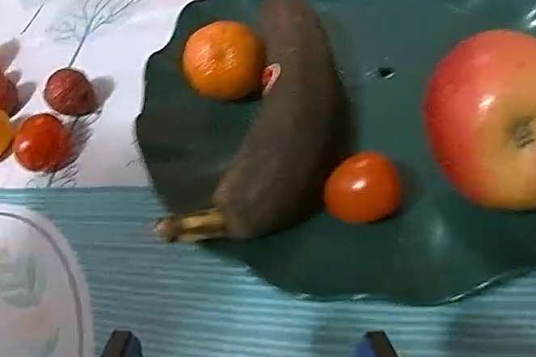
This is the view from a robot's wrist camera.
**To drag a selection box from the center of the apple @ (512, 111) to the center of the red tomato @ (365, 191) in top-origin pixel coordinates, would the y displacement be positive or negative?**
positive

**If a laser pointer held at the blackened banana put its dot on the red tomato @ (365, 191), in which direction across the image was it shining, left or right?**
right

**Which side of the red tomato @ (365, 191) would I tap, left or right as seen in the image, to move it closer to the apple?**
left

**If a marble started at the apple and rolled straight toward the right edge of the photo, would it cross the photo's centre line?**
no

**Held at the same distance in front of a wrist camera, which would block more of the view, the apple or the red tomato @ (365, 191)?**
the apple

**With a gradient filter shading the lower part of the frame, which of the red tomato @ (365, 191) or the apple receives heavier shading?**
the red tomato

